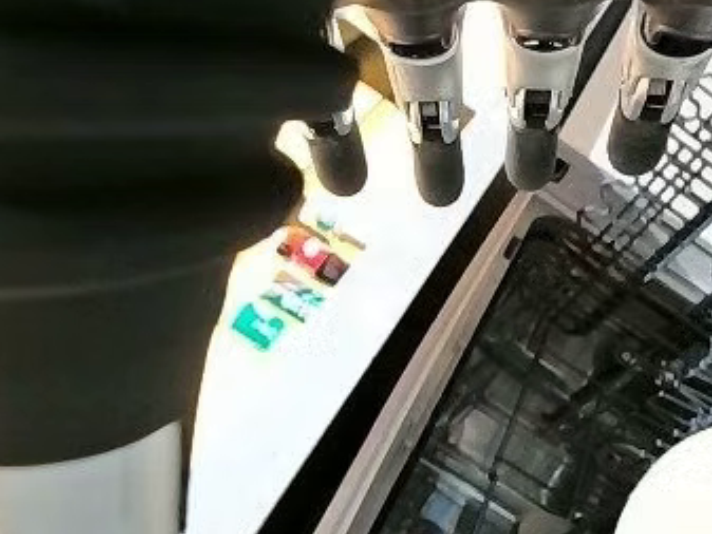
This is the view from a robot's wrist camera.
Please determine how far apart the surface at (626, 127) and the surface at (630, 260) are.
49.2 cm
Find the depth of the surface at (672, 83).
13.8 cm
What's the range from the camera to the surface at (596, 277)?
63.5 cm
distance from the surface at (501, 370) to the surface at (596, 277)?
13.9 cm
